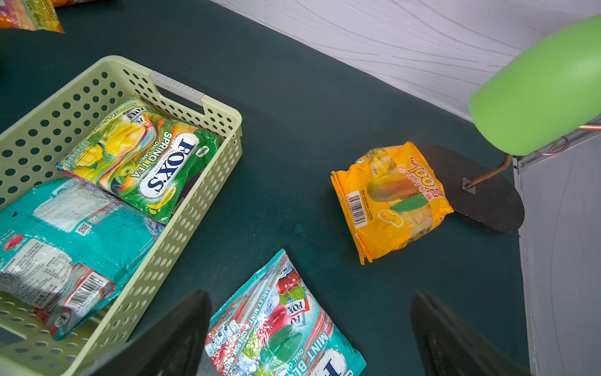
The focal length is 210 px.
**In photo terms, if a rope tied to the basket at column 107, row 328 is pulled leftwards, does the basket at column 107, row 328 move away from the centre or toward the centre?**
away from the centre

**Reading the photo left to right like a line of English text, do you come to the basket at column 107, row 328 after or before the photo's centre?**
before

